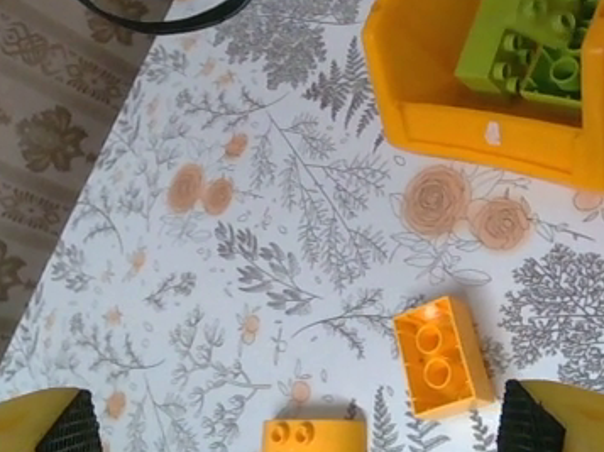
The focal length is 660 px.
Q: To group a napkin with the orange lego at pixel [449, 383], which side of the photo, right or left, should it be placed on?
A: Right
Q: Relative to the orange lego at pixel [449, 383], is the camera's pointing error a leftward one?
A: Yes
